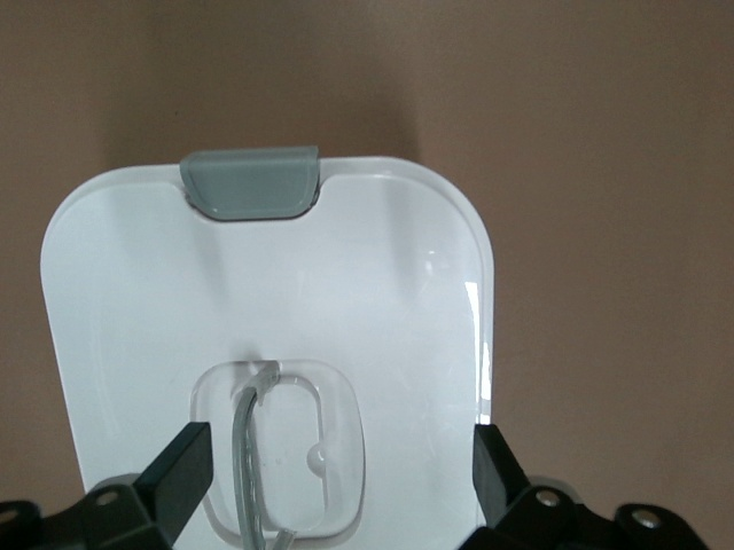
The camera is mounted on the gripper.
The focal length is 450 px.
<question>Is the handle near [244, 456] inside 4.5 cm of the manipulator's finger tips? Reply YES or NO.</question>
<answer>NO</answer>
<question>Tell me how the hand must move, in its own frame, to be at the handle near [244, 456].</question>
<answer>left: 5.8 cm; down: 4.0 cm; forward: 7.2 cm</answer>
